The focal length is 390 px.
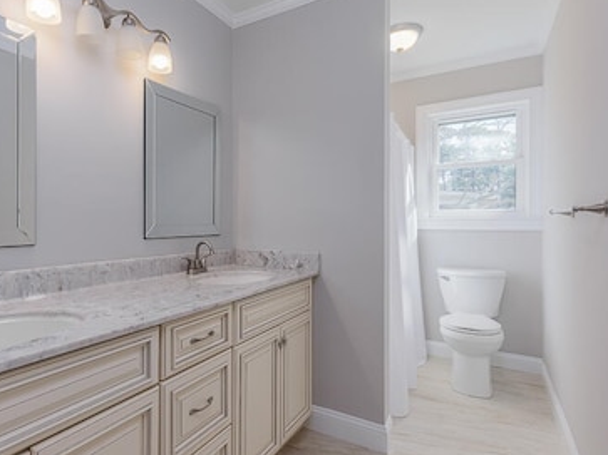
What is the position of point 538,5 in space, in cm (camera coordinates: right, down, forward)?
(131, -130, 259)

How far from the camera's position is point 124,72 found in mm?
1592

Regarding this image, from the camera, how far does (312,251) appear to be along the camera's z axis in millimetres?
2179

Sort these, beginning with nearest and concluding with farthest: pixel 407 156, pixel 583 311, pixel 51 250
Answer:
pixel 51 250 < pixel 583 311 < pixel 407 156

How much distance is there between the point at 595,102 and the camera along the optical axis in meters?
1.63

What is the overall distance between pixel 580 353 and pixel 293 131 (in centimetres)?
163

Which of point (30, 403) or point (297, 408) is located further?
point (297, 408)

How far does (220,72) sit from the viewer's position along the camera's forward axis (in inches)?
89.1

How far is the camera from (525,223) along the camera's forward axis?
10.5 ft

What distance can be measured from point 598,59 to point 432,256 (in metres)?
2.04

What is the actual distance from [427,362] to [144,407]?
275 cm

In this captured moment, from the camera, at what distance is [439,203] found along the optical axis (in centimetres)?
347

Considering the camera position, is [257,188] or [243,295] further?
[257,188]

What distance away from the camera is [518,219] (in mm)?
3227

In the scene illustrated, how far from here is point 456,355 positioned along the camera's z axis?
109 inches

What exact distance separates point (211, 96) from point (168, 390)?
1.67 meters

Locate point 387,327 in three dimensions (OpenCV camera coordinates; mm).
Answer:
(387, 502, 2091)

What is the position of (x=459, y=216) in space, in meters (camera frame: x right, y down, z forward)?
(1.16, -0.09, 3.38)

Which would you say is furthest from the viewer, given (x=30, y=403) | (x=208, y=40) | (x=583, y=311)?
(x=208, y=40)

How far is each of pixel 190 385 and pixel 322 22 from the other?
1935 millimetres

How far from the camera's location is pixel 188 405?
3.86 ft

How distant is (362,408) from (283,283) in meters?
0.84

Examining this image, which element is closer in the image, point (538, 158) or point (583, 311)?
point (583, 311)
